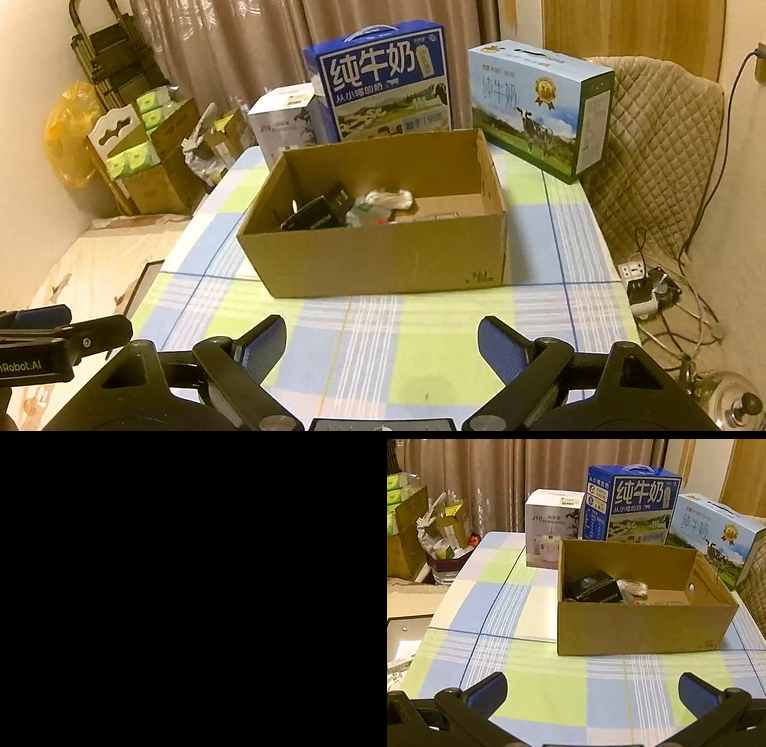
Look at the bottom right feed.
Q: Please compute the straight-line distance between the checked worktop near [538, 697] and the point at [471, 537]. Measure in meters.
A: About 1.126 m.
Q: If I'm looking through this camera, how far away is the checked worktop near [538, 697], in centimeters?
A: The checked worktop near [538, 697] sits about 40.0 cm away.
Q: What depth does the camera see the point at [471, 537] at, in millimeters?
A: Approximately 1296 mm.
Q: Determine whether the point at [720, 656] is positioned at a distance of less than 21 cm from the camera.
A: Nope.
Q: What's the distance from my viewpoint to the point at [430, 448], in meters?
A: Somewhere near 1.373 m.
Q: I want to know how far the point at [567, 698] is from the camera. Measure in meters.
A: It's about 0.402 m away.
